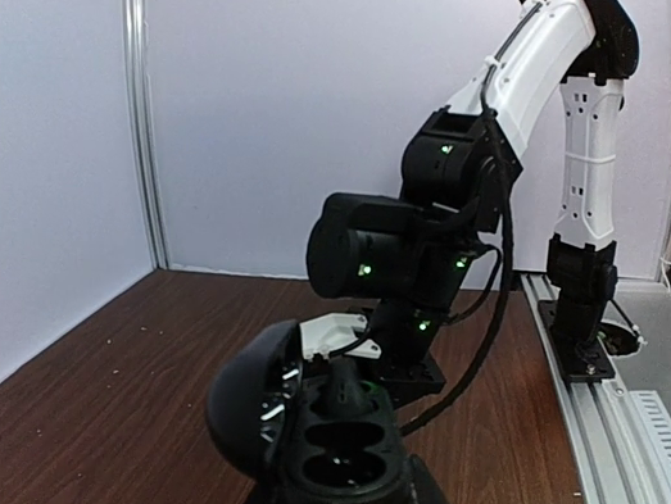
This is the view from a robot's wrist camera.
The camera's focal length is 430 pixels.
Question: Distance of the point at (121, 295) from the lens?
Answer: approx. 72.1 cm

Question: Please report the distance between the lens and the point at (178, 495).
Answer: approx. 32.5 cm

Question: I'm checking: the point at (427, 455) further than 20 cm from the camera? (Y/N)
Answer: Y

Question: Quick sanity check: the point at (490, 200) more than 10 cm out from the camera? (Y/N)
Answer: Y

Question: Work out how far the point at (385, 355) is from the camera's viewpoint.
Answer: approx. 34.0 cm

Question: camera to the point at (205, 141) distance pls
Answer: approx. 78.3 cm

